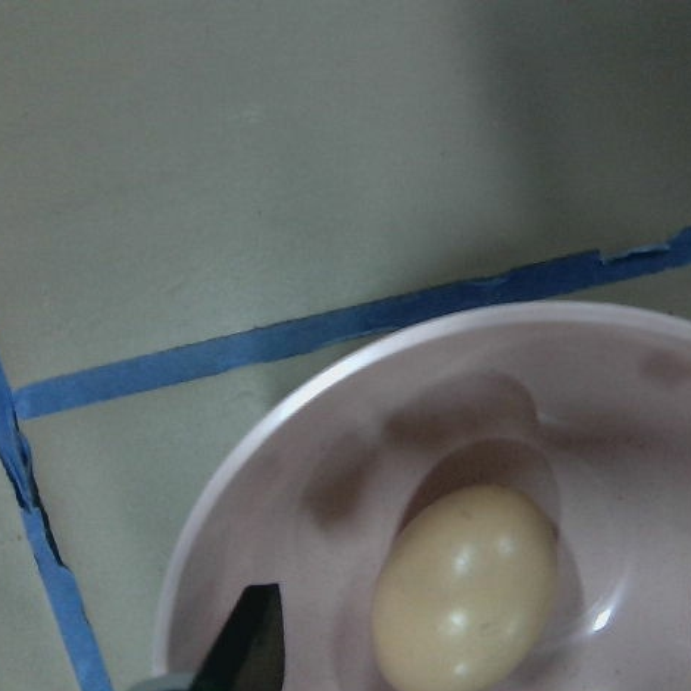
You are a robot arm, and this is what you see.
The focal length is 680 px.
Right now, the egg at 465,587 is 0.6 cm from the gripper tips.
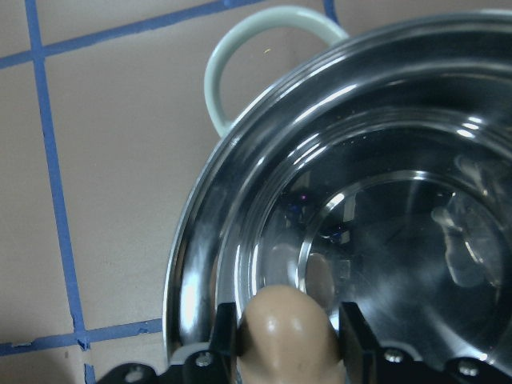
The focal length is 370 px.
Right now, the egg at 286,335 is 2.5 cm from the gripper tips.
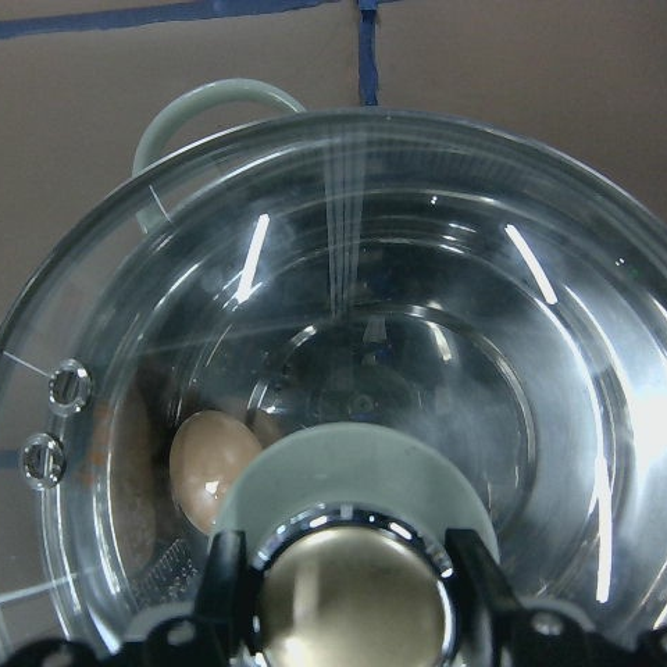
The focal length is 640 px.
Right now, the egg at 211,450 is 11.5 cm from the gripper tips.
